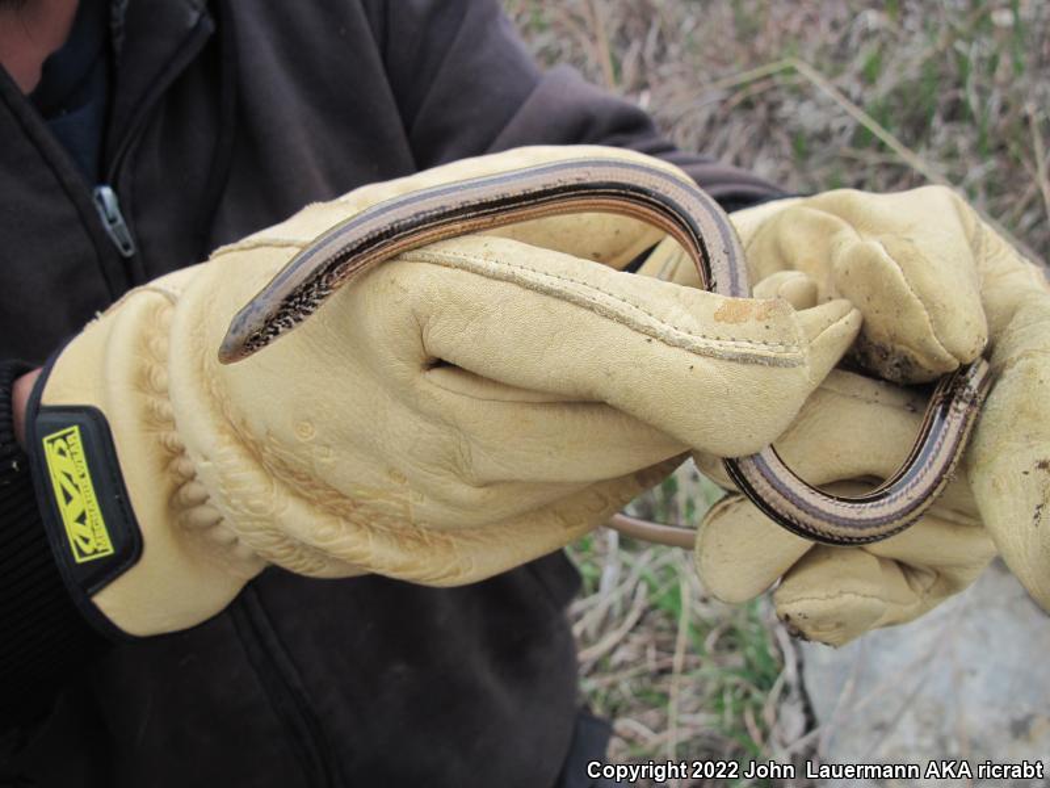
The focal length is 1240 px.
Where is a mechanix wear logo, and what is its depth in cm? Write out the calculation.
Location: (76, 495)
Edges: (58, 431), (93, 560)
Apparent span = sqrt((93 - 58)^2 + (560 - 431)^2) = 134 px
Physical span ≈ 3.7 cm
Depth = focal length * physical span / apparent span = 1240 * 3.7 / 134 = 34.2 cm
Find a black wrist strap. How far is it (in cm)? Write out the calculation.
Location: (80, 498)
Edges: (49, 361), (117, 637)
Apparent span = sqrt((117 - 49)^2 + (637 - 361)^2) = 284 px
Physical span ≈ 8.0 cm
Depth = focal length * physical span / apparent span = 1240 * 8.0 / 284 = 34.9 cm
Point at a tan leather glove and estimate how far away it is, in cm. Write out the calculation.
Location: (398, 411)
Edges: (43, 477), (857, 319)
Apparent span = sqrt((857 - 43)^2 + (477 - 319)^2) = 829 px
Physical span ≈ 22.9 cm
Depth = focal length * physical span / apparent span = 1240 * 22.9 / 829 = 34.3 cm
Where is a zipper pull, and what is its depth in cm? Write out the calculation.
Location: (113, 219)
Edges: (100, 185), (129, 256)
Apparent span = sqrt((129 - 100)^2 + (256 - 185)^2) = 77 px
Physical span ≈ 2.5 cm
Depth = focal length * physical span / apparent span = 1240 * 2.5 / 77 = 40.3 cm
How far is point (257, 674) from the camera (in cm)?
41.9
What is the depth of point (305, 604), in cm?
42.6
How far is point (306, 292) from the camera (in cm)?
34.6
